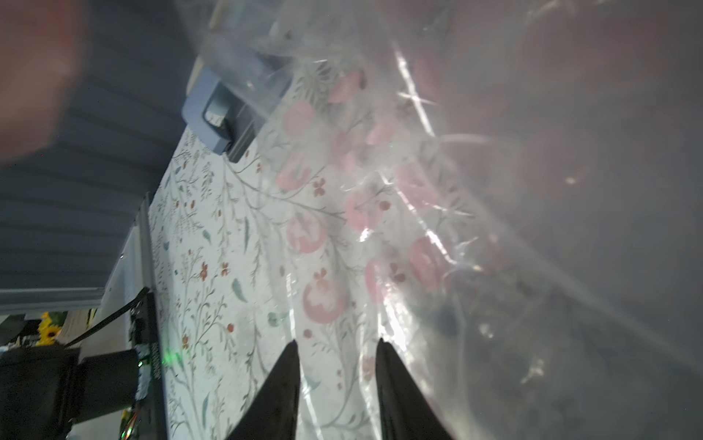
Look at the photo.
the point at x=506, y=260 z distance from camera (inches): 4
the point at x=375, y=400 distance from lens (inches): 5
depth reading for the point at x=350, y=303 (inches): 6
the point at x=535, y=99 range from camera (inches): 4
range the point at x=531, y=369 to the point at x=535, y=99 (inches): 4
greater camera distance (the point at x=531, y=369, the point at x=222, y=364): point at x=222, y=364
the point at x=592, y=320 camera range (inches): 3
